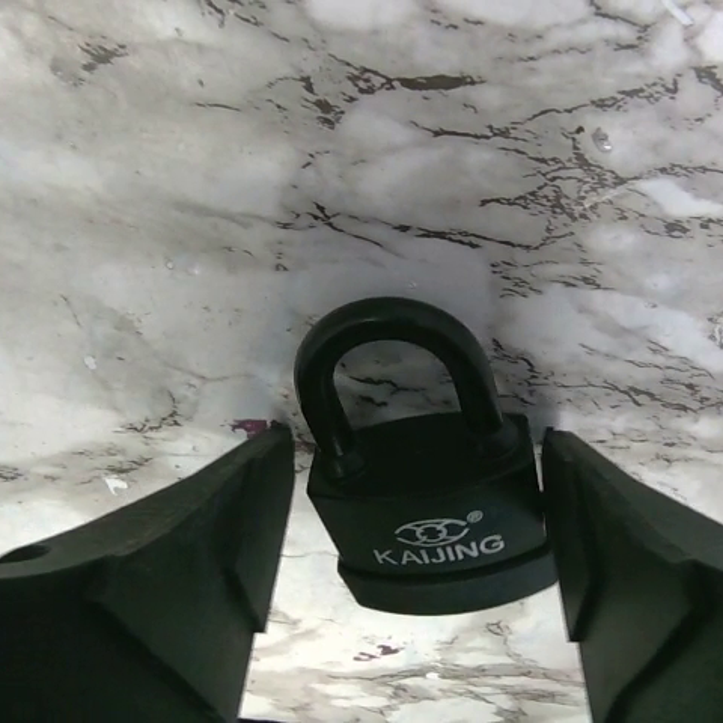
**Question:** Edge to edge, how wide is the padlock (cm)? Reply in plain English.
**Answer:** The padlock: about 5.1 cm.

